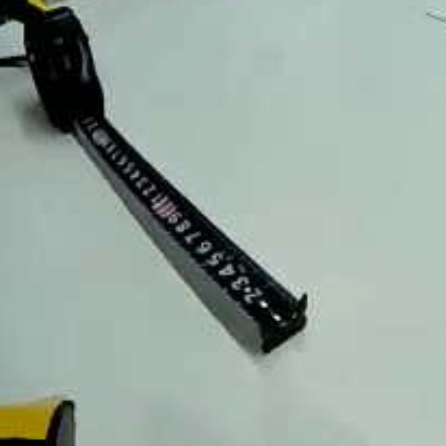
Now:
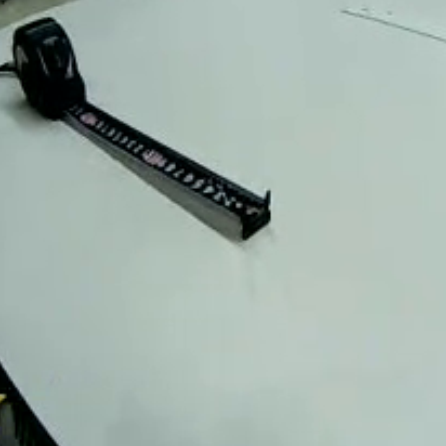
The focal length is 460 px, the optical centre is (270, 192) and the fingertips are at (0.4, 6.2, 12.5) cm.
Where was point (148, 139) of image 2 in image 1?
[161, 179]
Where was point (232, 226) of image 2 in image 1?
[252, 334]
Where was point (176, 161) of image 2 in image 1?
[191, 218]
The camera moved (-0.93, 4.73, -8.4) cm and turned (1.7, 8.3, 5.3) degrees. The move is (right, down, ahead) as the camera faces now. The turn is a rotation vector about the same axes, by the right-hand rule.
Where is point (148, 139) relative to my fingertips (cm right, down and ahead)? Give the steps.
Match in image 1: (161, 179)
Lens distortion: small
Without the rotation = (161, 179) rotated by (-1.7, -8.3, -5.3) degrees = (88, 206)
Parallax in y = 206 − 139 = 67 px
Pixels from centre = 206 − 192 = 14 px
Depth = (focal length × move down − pixels from centre × move ahead) ÷ parallax = (460 × 4.73 − 14 × (-8.4)) ÷ 67 = (2175.8 − (-117.6)) ÷ 67 = 2293.4 ÷ 67 = 34.2 cm
Right of the camera ≈ -9.4 cm
Down from the camera ≈ -4.1 cm
From the fingertips = (right, down, depth) − fingertips = (-9.4, -4.1, 34.2) − (0.4, 6.2, 12.5) = (-9.8, -10.3, 21.7) cm
Between the fingers? no
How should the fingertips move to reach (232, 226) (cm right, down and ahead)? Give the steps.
Match in image 1: (252, 334)
Lens distortion: small
Without the rotation = (252, 334) rotated by (-1.7, -8.3, -5.3) degrees = (198, 355)
Parallax in y = 355 − 226 = 129 px
Pixels from centre = 355 − 192 = 163 px
Depth = (focal length × move down − pixels from centre × move ahead) ÷ parallax = (460 × 4.73 − 163 × (-8.4)) ÷ 129 = (2175.8 − (-1369.2)) ÷ 129 = 3545 ÷ 129 = 27.5 cm
Right of the camera = (x − centre x) × depth ÷ focal length = (232 − 270) × 27.5 ÷ 460 = -2.3 cm
Down from the camera = (y − centre y) × depth ÷ focal length = (226 − 192) × 27.5 ÷ 460 = 2.0 cm
From the fingertips = (right, down, depth) − fingertips = (-2.3, 2.0, 27.5) − (0.4, 6.2, 12.5) = (-2.7, -4.2, 15.0) cm
Between the fingers? no
